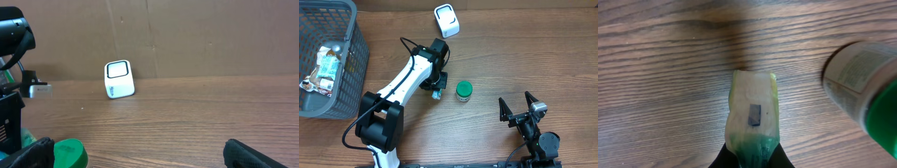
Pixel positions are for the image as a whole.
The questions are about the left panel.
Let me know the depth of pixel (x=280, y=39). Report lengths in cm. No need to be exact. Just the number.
50
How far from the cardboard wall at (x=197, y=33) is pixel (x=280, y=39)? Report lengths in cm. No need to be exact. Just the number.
23
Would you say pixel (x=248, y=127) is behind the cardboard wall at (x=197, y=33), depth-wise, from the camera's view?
nope
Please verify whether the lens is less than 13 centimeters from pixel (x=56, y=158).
nope
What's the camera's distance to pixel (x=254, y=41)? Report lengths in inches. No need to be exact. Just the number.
20
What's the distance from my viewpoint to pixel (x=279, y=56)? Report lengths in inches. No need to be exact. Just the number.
21
